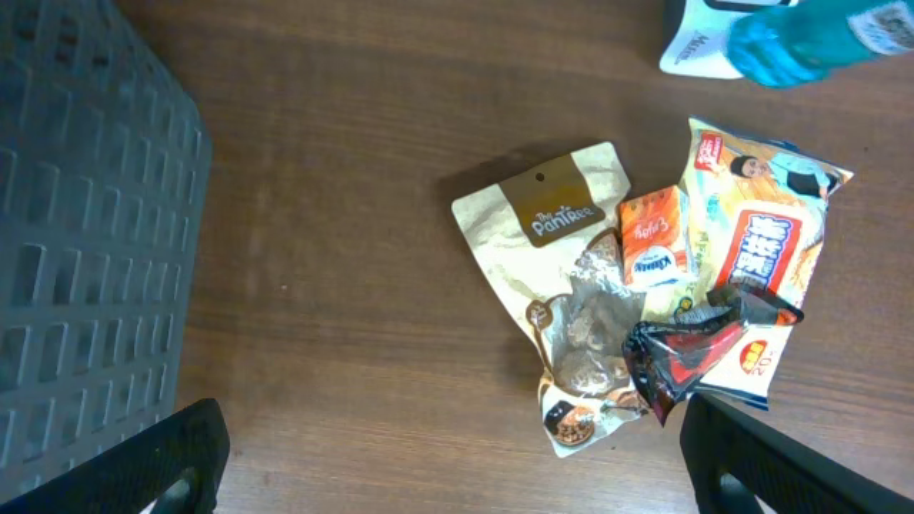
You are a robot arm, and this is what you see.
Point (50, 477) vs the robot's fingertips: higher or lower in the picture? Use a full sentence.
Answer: In the picture, point (50, 477) appears lower than the robot's fingertips.
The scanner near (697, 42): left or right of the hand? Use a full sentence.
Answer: In this image, the scanner near (697, 42) sits on the gripper's right.
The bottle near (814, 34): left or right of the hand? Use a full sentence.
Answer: In this image, the bottle near (814, 34) sits on the gripper's right.
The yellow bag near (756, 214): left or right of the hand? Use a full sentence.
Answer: In this image, the yellow bag near (756, 214) sits on the gripper's right.
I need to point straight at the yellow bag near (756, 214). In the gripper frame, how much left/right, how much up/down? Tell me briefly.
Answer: Move 9.1 inches to the right and 2.1 inches down.
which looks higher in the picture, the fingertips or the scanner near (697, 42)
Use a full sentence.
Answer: In the picture, the scanner near (697, 42) appears higher than the fingertips.
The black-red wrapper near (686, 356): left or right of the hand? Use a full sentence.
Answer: In this image, the black-red wrapper near (686, 356) sits on the gripper's right.
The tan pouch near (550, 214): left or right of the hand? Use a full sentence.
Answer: In this image, the tan pouch near (550, 214) sits on the gripper's right.
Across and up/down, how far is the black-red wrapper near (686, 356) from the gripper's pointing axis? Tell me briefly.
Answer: You'd move 6.7 inches to the right and 5.7 inches down.
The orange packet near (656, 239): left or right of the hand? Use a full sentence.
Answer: In this image, the orange packet near (656, 239) sits on the gripper's right.
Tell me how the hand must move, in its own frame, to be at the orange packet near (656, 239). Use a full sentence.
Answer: Go 6.0 inches to the right, 2.8 inches down and 10.0 inches forward.
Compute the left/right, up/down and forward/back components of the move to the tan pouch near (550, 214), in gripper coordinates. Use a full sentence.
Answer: The gripper should go 2.9 inches to the right, 2.4 inches down and 10.9 inches forward.
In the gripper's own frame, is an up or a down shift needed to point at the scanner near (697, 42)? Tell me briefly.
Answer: Shift up.
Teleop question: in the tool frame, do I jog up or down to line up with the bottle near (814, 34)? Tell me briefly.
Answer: Move the gripper up.
